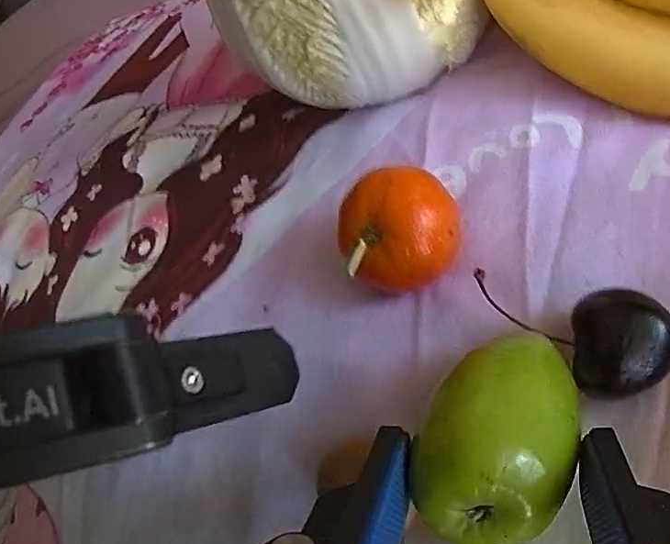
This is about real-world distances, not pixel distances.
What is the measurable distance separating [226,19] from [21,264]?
0.207m

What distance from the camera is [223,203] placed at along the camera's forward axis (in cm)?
24.6

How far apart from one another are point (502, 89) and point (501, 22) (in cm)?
2.8

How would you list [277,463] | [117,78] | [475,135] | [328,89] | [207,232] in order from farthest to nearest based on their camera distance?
[117,78] → [207,232] → [328,89] → [475,135] → [277,463]

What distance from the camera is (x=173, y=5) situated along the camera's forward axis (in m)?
0.467

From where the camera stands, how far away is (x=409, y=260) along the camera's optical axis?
0.156m

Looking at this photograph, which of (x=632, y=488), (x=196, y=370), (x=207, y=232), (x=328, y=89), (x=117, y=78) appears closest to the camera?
(x=632, y=488)

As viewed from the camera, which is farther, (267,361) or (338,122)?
(338,122)

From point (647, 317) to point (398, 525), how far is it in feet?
0.246

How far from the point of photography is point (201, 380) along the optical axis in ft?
0.381

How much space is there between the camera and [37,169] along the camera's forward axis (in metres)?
0.367

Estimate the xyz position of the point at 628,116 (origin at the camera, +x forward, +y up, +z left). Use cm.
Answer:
(17.0, 5.6, -9.8)

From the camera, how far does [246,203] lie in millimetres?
238

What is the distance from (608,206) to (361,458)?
4.12 inches

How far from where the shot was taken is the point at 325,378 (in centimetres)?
17.2

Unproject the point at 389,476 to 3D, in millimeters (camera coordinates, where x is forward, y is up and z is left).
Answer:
(101, -38, -9)

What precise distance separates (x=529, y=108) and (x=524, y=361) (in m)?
0.111

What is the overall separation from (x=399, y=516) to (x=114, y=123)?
321 mm

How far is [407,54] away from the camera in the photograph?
0.195 meters

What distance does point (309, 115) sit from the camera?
25.4 cm

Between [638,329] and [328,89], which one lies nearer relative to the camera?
[638,329]

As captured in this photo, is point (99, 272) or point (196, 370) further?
point (99, 272)

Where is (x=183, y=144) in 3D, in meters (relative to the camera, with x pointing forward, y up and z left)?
(0.289, 0.066, 0.083)
